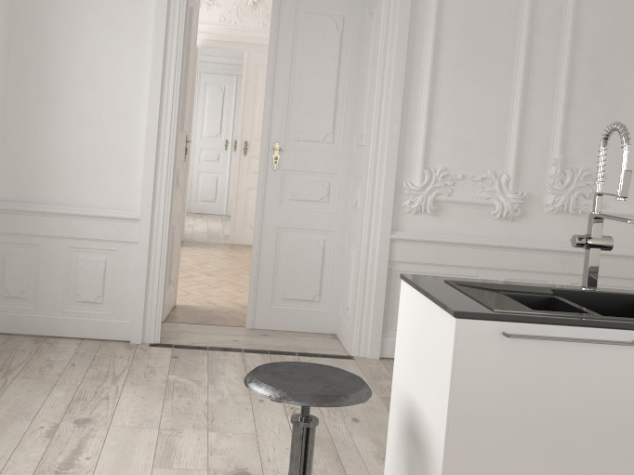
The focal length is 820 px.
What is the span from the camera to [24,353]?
4613 millimetres

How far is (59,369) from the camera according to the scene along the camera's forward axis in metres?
4.39

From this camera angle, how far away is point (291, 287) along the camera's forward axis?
18.9 feet

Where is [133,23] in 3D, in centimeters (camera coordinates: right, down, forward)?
(-112, -130, 488)

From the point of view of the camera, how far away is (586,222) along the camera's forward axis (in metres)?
5.41

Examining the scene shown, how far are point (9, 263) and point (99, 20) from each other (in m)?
1.58

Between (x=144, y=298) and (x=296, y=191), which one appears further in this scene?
(x=296, y=191)

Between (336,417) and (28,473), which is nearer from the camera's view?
(28,473)

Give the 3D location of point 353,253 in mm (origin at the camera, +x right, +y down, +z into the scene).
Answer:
(235, 100, 5377)

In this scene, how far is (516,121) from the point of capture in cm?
524

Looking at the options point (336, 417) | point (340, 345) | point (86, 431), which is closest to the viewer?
point (86, 431)

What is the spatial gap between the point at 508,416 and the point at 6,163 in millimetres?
3627

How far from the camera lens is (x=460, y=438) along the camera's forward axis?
7.63ft

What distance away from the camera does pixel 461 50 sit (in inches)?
203

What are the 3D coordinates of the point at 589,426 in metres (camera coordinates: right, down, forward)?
(0.75, 0.52, 2.37)

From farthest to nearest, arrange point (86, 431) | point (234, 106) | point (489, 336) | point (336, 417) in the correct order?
point (234, 106), point (336, 417), point (86, 431), point (489, 336)

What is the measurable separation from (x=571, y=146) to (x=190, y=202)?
9.53 meters

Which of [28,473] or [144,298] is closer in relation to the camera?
[28,473]

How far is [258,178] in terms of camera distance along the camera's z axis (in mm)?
5655

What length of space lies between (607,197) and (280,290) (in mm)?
2242

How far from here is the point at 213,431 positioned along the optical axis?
3.71 m

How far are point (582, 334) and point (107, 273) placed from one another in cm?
337

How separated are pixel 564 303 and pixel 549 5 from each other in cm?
312
